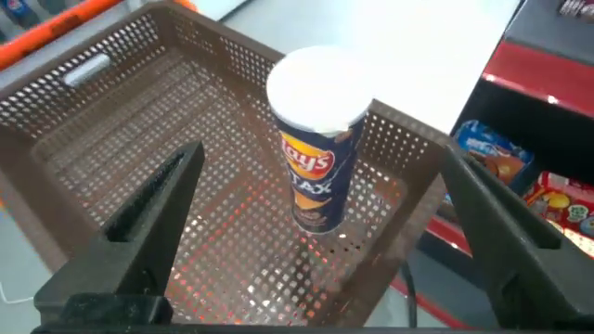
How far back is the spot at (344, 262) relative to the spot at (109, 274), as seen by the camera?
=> 27.9 cm.
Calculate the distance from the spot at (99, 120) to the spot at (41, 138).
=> 8.5 cm.
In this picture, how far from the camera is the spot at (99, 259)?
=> 7.4 cm.
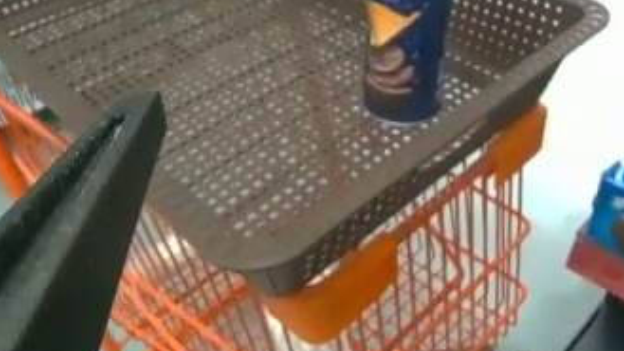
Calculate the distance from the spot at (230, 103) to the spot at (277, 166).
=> 8.8 cm.
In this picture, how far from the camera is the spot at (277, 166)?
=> 47.5 cm.
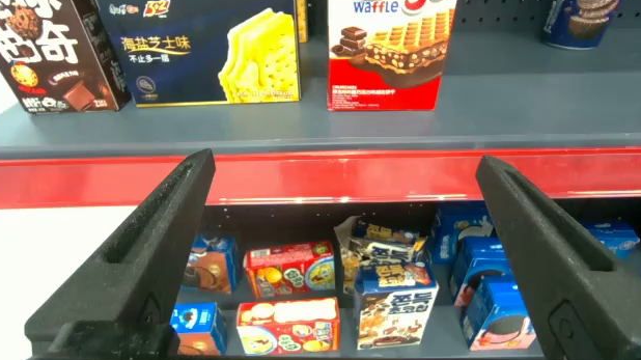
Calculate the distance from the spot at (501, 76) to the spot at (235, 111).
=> 28.0 cm.
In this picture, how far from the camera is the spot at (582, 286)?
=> 7.4 cm.
